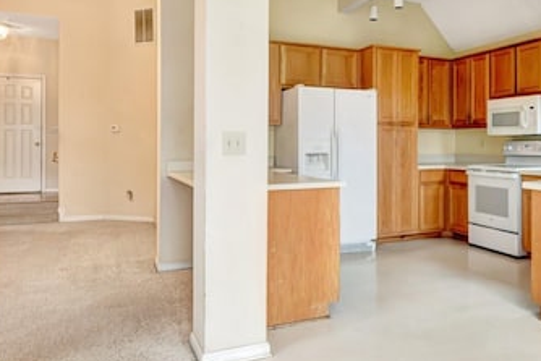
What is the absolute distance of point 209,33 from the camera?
242 cm

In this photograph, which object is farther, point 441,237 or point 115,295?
point 441,237

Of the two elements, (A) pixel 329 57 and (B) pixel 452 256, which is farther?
(A) pixel 329 57

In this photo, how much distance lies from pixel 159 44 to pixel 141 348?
8.73 feet

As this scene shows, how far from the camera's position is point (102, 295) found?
3.80m

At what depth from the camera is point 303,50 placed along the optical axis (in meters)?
5.28

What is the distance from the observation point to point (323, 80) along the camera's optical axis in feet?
17.5

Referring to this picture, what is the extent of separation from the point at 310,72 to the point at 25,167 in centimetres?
566

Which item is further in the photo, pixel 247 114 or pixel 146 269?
pixel 146 269

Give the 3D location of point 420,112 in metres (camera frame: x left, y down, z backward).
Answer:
(-1.85, -0.84, -5.60)

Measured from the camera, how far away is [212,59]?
2432 mm

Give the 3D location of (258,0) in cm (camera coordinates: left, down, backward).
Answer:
(5, -93, -247)

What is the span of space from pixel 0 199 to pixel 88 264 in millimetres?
4302

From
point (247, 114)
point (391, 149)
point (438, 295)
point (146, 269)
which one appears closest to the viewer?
point (247, 114)

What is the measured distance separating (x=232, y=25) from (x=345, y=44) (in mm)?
3428

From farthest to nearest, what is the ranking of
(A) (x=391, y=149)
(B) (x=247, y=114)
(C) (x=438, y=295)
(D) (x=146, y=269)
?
1. (A) (x=391, y=149)
2. (D) (x=146, y=269)
3. (C) (x=438, y=295)
4. (B) (x=247, y=114)

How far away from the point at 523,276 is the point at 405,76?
2605mm

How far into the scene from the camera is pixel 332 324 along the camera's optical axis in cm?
298

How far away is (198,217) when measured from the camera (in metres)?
2.58

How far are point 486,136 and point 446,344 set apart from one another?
146 inches

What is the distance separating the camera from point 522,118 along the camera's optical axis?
4.48 m

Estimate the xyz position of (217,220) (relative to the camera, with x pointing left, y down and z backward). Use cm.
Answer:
(24, 20, -251)

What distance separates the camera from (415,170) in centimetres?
538
